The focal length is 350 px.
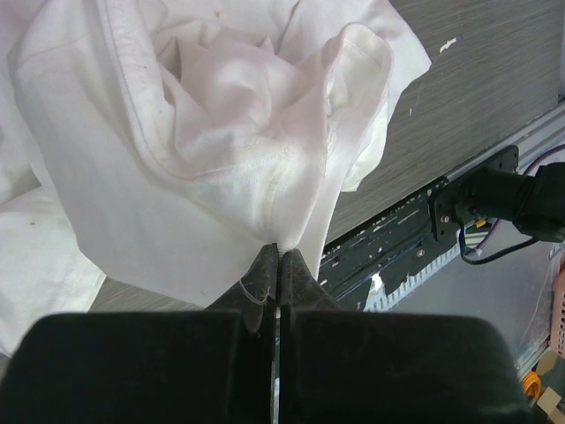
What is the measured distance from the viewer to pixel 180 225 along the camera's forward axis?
6.62 inches

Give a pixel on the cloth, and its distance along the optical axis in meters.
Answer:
(222,132), 0.154 meters

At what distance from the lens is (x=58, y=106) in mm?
171

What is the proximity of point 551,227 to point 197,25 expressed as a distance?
413 millimetres

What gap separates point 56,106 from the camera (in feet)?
0.561

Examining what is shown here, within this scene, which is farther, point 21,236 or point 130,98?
point 21,236

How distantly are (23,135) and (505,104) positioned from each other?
0.559m

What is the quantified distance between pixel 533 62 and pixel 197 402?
2.113ft

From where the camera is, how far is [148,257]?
0.178m

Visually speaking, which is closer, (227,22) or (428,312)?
(227,22)

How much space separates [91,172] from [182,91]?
0.062m

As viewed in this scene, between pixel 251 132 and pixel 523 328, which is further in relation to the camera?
pixel 523 328

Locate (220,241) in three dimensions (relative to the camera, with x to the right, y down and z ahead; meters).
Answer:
(-0.030, 0.013, 0.164)

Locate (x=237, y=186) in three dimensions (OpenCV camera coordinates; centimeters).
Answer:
(-2.0, -1.2, 14.9)

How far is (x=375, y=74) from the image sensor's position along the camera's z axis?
220 millimetres

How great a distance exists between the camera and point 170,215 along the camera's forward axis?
0.168 m

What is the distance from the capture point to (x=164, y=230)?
17.1 cm

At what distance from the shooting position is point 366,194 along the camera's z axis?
381 mm
